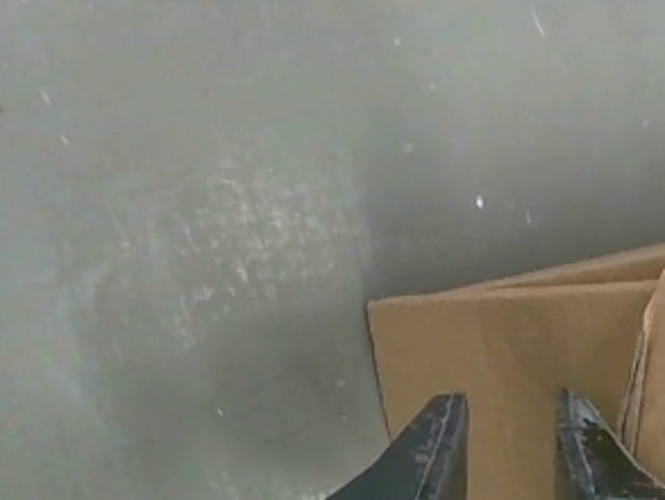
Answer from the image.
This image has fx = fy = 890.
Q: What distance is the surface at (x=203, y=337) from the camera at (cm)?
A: Looks like 18.8 centimeters.
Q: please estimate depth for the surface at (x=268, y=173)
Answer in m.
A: The surface at (x=268, y=173) sits about 0.198 meters away.
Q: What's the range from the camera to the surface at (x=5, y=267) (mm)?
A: The depth is 174 millimeters.
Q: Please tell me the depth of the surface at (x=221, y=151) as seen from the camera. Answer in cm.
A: About 19.4 centimeters.
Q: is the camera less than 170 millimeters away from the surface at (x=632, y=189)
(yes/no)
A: No.
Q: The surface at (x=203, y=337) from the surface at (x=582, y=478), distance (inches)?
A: roughly 4.1 inches
